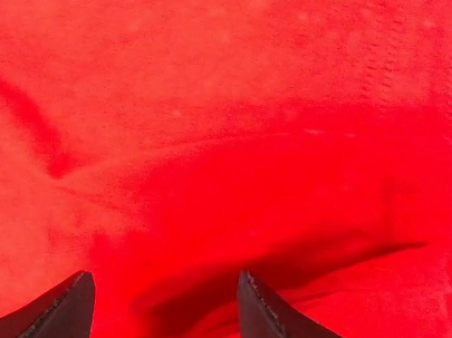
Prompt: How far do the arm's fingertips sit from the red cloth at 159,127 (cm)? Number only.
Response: 5.9

